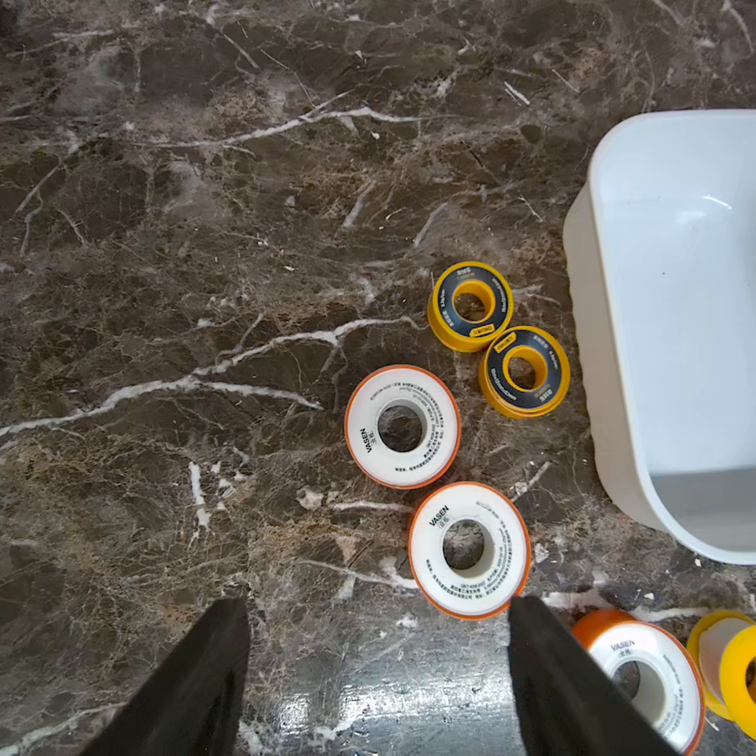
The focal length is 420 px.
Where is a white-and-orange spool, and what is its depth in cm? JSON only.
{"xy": [621, 641], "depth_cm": 24.0}
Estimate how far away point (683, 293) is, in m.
0.301
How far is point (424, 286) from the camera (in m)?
0.306
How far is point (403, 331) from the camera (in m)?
0.299
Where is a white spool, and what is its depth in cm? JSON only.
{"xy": [474, 591], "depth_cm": 24.5}
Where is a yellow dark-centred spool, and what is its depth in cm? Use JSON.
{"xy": [474, 279], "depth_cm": 28.8}
